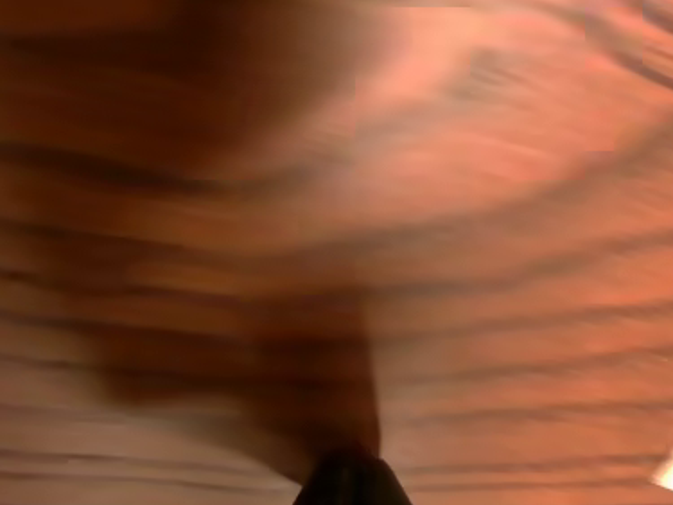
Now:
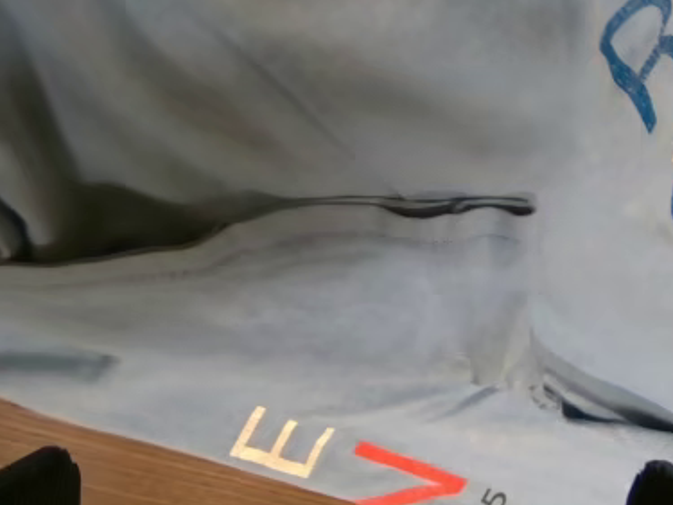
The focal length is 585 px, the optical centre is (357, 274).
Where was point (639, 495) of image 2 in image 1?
on the gripper
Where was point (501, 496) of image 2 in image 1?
out of view
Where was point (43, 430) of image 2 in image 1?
out of view
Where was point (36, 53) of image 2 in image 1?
out of view
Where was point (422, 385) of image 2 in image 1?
out of view
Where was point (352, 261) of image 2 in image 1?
out of view
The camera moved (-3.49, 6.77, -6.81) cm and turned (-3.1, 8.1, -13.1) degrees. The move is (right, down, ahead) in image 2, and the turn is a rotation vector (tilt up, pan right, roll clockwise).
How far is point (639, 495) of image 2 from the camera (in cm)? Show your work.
Match in image 1: it moves with the camera, so can't triangulate
Depth ≈ 9.3 cm
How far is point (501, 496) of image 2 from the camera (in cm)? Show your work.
Match in image 1: out of view, so can't triangulate
Depth ≈ 26.2 cm
